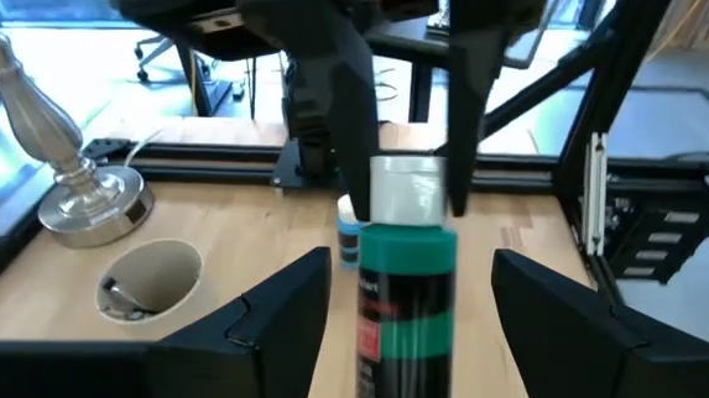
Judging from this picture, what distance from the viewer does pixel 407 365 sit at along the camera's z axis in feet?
0.403

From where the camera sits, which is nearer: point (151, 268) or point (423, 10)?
point (423, 10)

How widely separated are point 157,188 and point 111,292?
29.6 cm

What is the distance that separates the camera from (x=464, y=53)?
11.7 cm

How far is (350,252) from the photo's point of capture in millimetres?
469

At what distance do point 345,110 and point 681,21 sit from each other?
11.699 feet

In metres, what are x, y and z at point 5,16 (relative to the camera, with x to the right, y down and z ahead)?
(-2.861, -1.501, 3.394)

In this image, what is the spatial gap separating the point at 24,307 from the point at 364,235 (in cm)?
52.0

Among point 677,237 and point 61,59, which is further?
point 61,59

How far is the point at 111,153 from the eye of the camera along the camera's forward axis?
2.095 feet

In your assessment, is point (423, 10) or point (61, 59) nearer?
point (423, 10)

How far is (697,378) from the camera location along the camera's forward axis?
4.5 centimetres

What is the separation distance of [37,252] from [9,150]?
7.323ft

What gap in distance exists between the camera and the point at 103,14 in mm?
3319

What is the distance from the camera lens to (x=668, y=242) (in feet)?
1.933

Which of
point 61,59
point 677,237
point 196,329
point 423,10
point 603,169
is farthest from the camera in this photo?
point 61,59

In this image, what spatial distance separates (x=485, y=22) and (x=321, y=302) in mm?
90

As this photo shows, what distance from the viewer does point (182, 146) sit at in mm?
655

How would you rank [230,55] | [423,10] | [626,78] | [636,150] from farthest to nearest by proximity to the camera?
1. [636,150]
2. [626,78]
3. [230,55]
4. [423,10]

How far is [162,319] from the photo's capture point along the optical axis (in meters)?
0.317

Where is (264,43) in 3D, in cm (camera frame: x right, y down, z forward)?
(-4.0, -6.9, 17.9)

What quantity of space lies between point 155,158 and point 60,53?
10.421ft

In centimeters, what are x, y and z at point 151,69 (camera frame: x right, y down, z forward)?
(-139.5, -89.2, 280.2)
